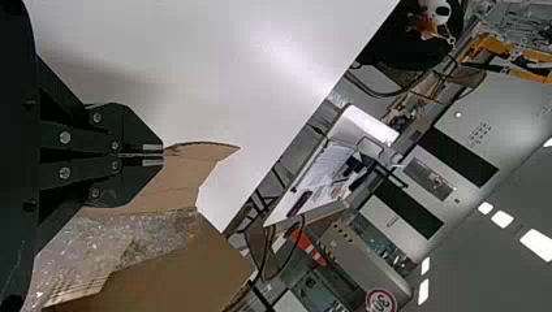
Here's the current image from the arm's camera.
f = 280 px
Input: For the log: distance between point x=293, y=178 and point x=249, y=141? In mm, please.
Output: roughly 633 mm
Input: Which of these two is further from the camera: point x=469, y=189, point x=297, y=185?
Output: point x=469, y=189
Input: Which object, point x=473, y=20 or point x=293, y=178, has more distance to the camera?
Output: point x=473, y=20
Input: how far is point x=297, y=185 from point x=473, y=20 in real life
In mm, please.
Output: roughly 4676 mm
Input: i need the depth for point x=249, y=141
In mm, please.
Output: roughly 452 mm
Input: How far back from the lens is point x=228, y=134? In mm, please.
Output: roughly 406 mm
Input: What's the camera depth reading for point x=345, y=265? In mm, please.
Output: roughly 7542 mm
Input: Now find how far point x=228, y=134 is from point x=345, y=265. In mm, please.
Output: roughly 7984 mm
